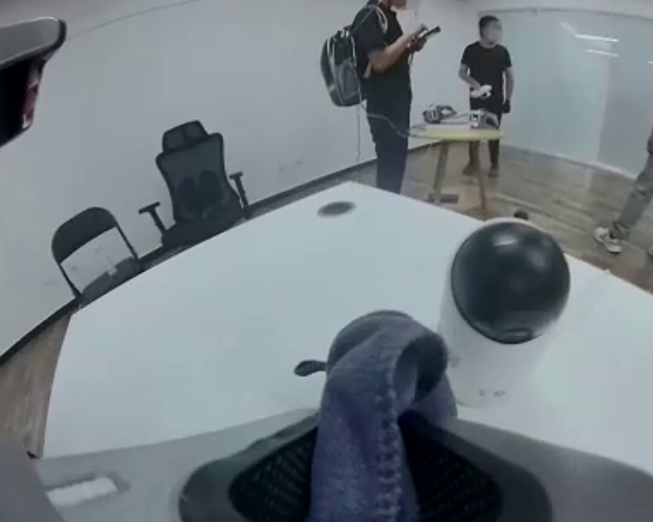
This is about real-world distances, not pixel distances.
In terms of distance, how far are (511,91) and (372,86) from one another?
188.0 cm

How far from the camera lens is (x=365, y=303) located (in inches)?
9.37

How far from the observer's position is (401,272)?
26.3 centimetres

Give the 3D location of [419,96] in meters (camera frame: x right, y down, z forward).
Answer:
(1.087, -2.106, 2.904)

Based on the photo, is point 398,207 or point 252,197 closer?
point 398,207

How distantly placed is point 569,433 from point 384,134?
1471mm

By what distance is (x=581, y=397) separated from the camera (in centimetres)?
10.9

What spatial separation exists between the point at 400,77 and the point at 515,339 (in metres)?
1.472

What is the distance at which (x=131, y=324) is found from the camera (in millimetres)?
295

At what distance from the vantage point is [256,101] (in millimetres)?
2218

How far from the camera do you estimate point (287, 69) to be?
221.9 cm

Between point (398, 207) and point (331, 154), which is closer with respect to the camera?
point (398, 207)

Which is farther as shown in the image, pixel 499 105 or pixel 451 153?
pixel 451 153

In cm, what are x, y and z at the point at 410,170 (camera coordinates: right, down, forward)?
(91.0, -103.4, 276.0)

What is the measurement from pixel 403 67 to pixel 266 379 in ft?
4.910

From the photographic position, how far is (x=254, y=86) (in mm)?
2143

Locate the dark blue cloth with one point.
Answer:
(360, 488)

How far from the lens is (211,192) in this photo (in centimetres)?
169.7
